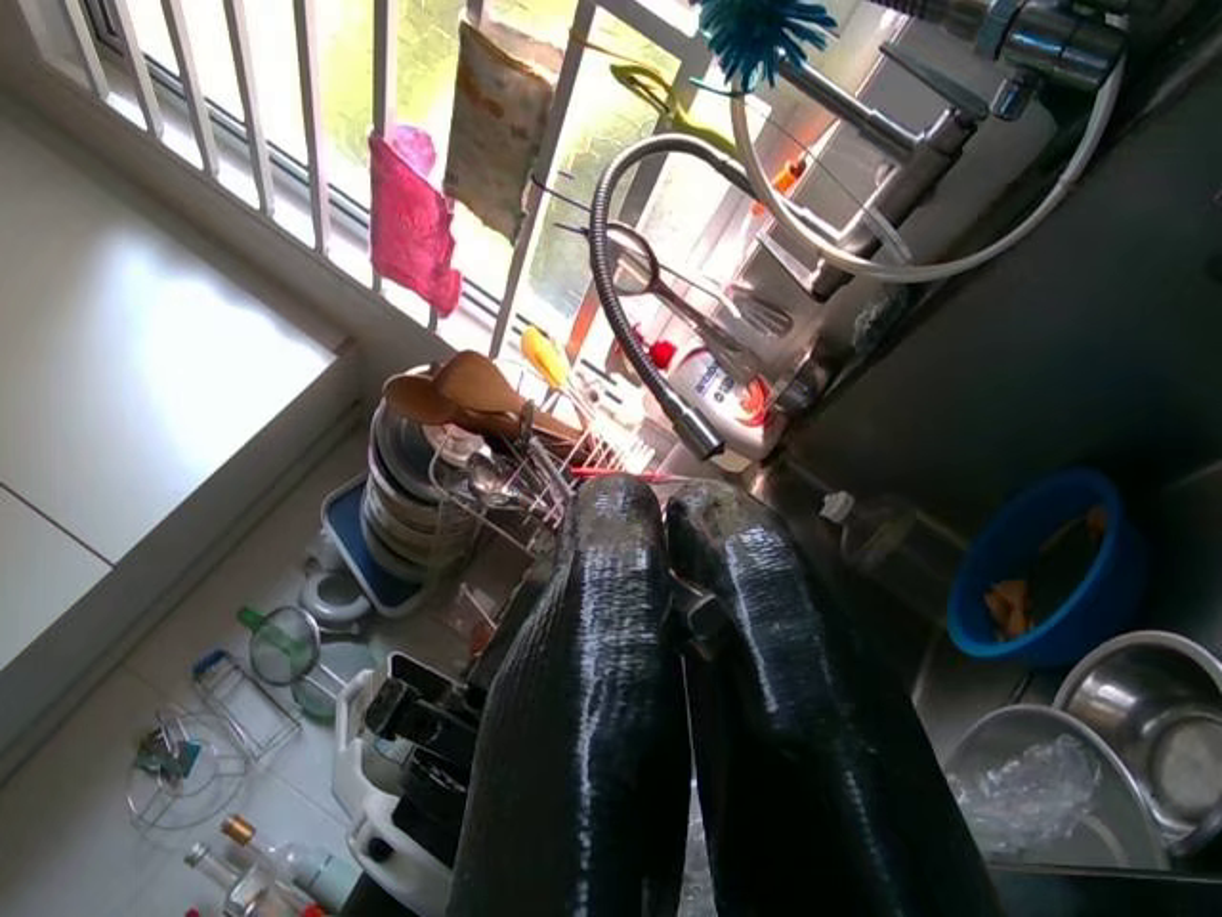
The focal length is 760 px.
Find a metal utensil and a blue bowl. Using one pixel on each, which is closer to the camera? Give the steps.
Metal utensil: pixel (1148, 688), depth ≈ 41.6 cm
Blue bowl: pixel (1104, 600), depth ≈ 48.8 cm
Comparison: 41.6 < 48.8
Closer: metal utensil
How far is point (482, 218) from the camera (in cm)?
86.5
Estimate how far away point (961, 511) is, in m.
0.67
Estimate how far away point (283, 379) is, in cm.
118.0
